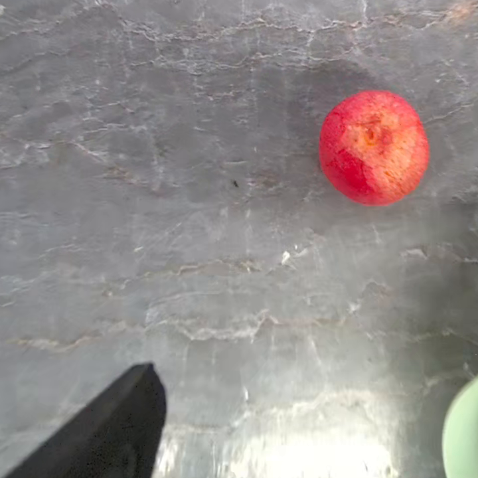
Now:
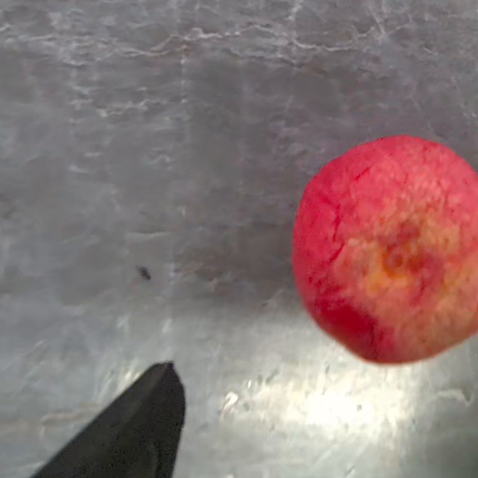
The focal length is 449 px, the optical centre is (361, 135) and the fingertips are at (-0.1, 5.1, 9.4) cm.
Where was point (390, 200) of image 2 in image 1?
[365, 107]
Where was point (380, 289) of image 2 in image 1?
[364, 148]
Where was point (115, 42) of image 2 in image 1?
[216, 62]
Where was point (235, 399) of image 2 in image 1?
[288, 256]
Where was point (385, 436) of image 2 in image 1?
[377, 278]
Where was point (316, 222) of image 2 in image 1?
[331, 122]
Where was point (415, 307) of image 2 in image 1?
[381, 155]
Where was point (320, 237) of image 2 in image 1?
[334, 127]
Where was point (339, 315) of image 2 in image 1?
[345, 171]
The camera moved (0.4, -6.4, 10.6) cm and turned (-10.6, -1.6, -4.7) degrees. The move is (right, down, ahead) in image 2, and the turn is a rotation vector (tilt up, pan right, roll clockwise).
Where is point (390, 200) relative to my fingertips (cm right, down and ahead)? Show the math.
Same point in image 1: (365, 107)
Lens distortion: small
Without the rotation = (365, 107) rotated by (10.6, 1.6, 4.7) degrees = (384, 23)
Disparity in y = 23 - 200 = -177 px
Pixels from centre = 23 - 135 = -112 px
Depth = (focal length * move down - pixels from centre * move ahead) / disparity = (449 * (-6.4) - (-112) * 10.6) / (-177) = (-2873.6 - (-1187.2)) / (-177) = -1686.4 / (-177) = 9.5 cm
Right of the camera = (x - centre x) * depth / focal length = (390 - 361) * 9.5 / 449 = 0.6 cm
Down from the camera = (y - centre y) * depth / focal length = (200 - 135) * 9.5 / 449 = 1.4 cm
From the fingertips = (right, down, depth) - fingertips = (0.6, 1.4, 9.5) - (-0.1, 5.1, 9.4) = (0.7, -3.7, 0.1) cm
Is that point where the fingertips would close? no
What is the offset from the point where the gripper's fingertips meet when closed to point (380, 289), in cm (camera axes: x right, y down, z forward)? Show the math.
Same point in image 1: (364, 148)
Lens distortion: small
Without the rotation = (364, 148) rotated by (10.6, 1.6, 4.7) degrees = (379, 65)
Disparity in y = 65 - 289 = -224 px
Pixels from centre = 65 - 135 = -70 px
Depth = (focal length * move down - pixels from centre * move ahead) / disparity = (449 * (-6.4) - (-70) * 10.6) / (-224) = (-2873.6 - (-742)) / (-224) = -2131.6 / (-224) = 9.5 cm
Right of the camera: about 0.4 cm
Down from the camera: about 3.0 cm
From the fingertips = (right, down, depth) - fingertips = (0.4, 3.0, 9.5) - (-0.1, 5.1, 9.4) = (0.5, -2.1, 0.1) cm
Is that point where the fingertips would close? maybe
